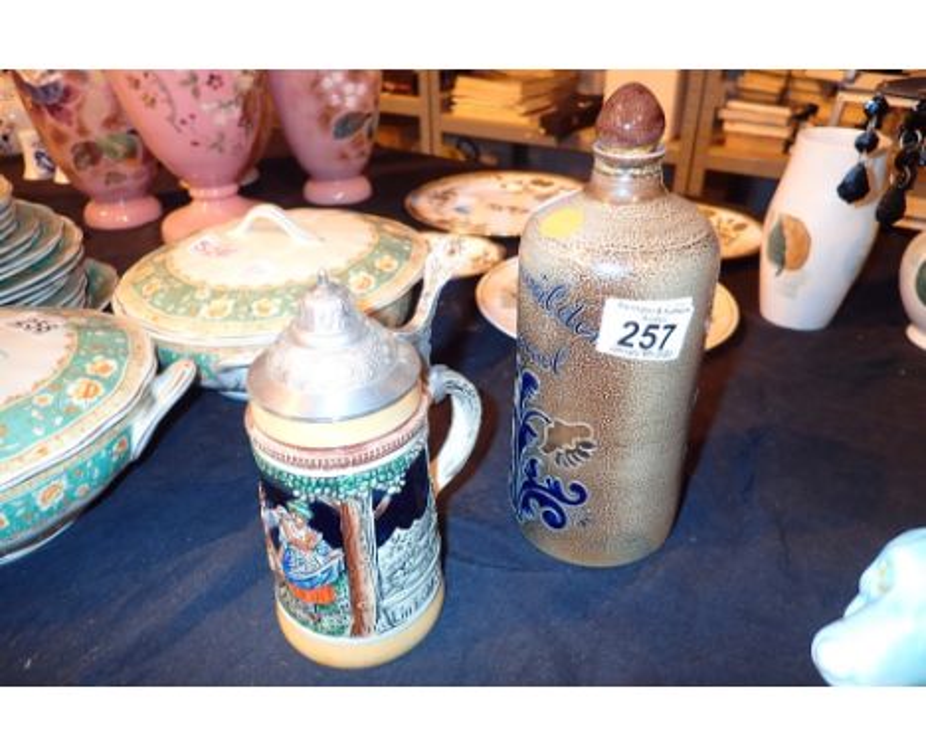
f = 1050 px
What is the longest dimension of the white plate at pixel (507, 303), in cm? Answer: ~21.4 centimetres
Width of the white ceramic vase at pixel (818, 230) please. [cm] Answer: ~8.1 centimetres
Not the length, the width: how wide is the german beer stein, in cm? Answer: ~9.9 centimetres
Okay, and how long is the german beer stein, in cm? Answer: ~19.1 centimetres
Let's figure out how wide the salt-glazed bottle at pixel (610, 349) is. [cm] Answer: ~9.7 centimetres
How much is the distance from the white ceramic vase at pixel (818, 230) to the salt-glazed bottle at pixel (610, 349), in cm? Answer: ~31.0 centimetres
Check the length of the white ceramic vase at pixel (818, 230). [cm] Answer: ~15.3 centimetres
